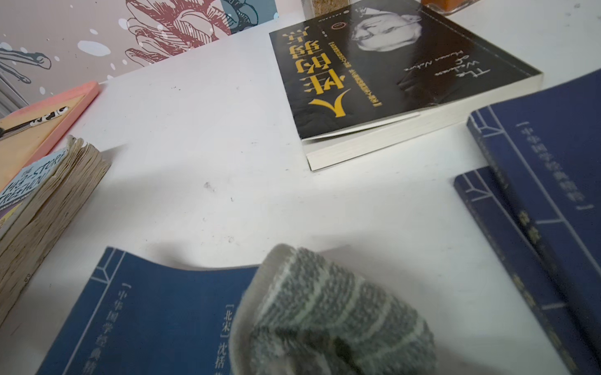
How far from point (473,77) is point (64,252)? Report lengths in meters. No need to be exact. 0.30 m.
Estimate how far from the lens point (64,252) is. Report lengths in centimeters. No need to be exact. 19 cm.
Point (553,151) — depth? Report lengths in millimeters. 119 mm.
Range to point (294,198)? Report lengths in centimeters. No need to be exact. 16 cm.
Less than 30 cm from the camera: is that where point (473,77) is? Yes.
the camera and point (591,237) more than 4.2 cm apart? Yes.
